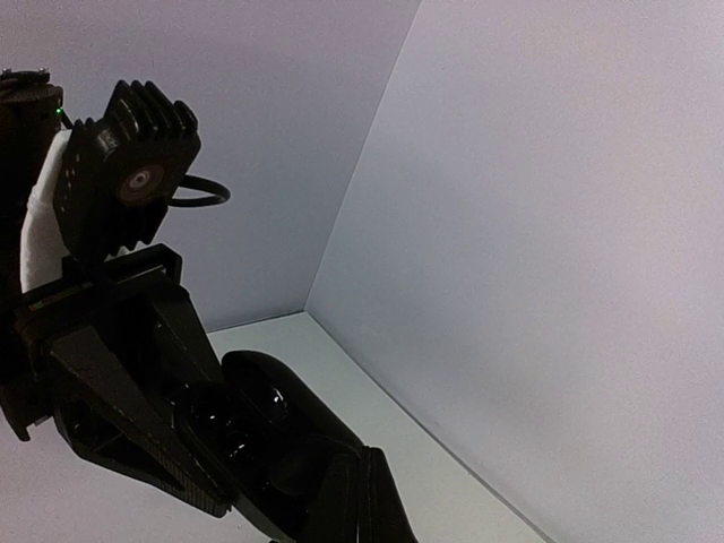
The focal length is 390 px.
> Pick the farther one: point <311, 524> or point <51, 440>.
point <51, 440>
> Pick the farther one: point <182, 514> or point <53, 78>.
point <182, 514>
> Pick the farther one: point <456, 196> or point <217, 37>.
point <456, 196>
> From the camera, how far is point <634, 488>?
approximately 42.0 centimetres
